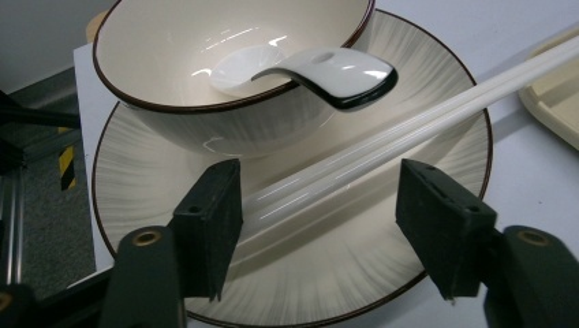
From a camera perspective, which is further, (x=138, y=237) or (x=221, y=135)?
(x=221, y=135)

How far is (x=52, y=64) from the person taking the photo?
3.497 ft

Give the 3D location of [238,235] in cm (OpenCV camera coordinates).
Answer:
(-1.5, 2.1, 8.7)

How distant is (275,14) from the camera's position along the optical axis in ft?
0.529

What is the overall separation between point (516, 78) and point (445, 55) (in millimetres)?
34

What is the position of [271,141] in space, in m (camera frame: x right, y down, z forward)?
(-0.007, -0.009, 0.113)

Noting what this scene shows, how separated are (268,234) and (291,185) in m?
0.051

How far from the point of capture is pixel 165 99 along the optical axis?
13.9cm

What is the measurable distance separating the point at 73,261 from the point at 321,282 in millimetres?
954

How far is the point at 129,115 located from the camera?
16.4 cm

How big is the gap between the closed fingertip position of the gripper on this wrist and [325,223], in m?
0.031

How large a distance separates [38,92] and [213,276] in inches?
54.51

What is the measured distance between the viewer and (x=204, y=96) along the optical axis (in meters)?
0.153

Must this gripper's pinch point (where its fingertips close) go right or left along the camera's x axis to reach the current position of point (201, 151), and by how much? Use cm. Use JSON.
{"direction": "left", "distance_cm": 4.5}

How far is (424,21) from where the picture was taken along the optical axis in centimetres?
20.4

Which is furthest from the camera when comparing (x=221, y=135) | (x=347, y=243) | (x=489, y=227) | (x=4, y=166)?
(x=4, y=166)

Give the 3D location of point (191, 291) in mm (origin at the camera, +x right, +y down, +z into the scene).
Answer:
(-23, 30, 70)

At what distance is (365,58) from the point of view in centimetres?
7.3

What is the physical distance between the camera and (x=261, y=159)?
0.158 metres

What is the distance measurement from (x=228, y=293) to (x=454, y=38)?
7.88 inches

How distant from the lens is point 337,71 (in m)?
0.072

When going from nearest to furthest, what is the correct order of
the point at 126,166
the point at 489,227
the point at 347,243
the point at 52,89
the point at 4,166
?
the point at 489,227 < the point at 347,243 < the point at 126,166 < the point at 4,166 < the point at 52,89

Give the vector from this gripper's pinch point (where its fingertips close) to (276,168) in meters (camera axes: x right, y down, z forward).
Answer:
(-0.016, -0.005, 0.041)

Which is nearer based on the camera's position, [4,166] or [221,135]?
[221,135]

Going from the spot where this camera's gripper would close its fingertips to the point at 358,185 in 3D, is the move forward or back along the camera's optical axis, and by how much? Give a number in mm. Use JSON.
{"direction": "forward", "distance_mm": 29}

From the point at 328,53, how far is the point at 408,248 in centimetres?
7.7

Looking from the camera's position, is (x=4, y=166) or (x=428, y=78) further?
(x=4, y=166)
